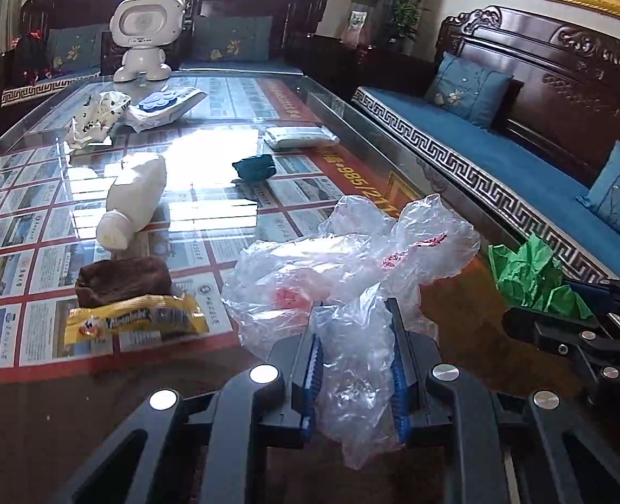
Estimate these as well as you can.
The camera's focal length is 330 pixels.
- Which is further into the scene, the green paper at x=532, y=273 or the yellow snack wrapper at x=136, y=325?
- The yellow snack wrapper, I'd say.
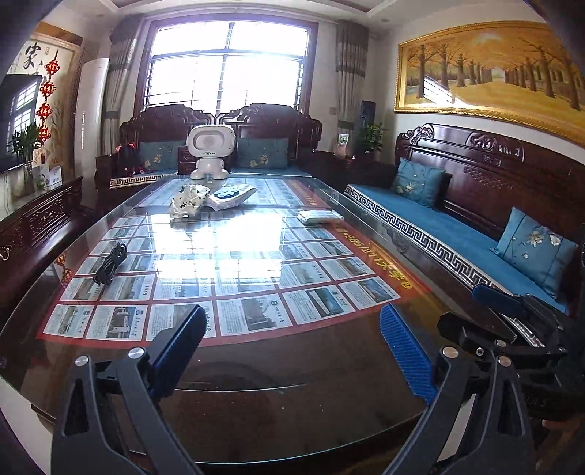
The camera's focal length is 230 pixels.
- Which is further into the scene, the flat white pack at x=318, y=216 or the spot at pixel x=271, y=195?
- The spot at pixel x=271, y=195, I'd say.
